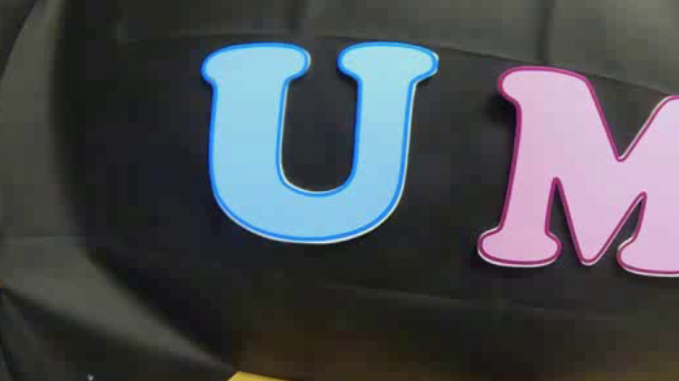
Query: At what distance from the camera does the spot at pixel 532,343 appear?
Result: 55.1 centimeters.
Query: At what distance from the camera does the spot at pixel 671,139 appear?
Result: 43.3 centimeters.
Query: At what distance from the camera does the spot at pixel 129,98 appear?
Result: 65.6 centimeters.
Query: At what distance from the camera does the spot at pixel 364,242 appear?
Result: 58.4 centimeters.
Query: At what distance from the camera does the spot at pixel 366,141 appear?
Result: 55.6 centimeters.
Query: At what distance from the camera does the spot at pixel 386,258 appear?
Result: 58.2 centimeters.
Query: What depth does the camera see the spot at pixel 608,102 at?
Result: 46.3 centimeters.
Query: If I drew a straight line from the spot at pixel 671,139 to the spot at pixel 608,102, how long would it be?
Result: 11.1 centimeters.
